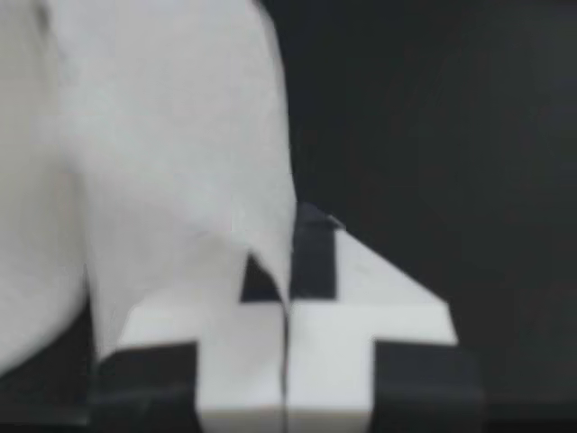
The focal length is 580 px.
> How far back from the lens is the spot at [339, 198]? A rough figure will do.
~326 millimeters
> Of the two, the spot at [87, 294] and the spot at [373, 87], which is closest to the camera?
the spot at [87, 294]
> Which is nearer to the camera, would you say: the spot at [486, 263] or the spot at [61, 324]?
the spot at [61, 324]
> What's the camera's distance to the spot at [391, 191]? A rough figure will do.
~332 millimeters
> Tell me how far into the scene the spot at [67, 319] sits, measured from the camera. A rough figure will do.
~269 millimeters
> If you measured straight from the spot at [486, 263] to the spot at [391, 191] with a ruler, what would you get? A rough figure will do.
~66 millimeters
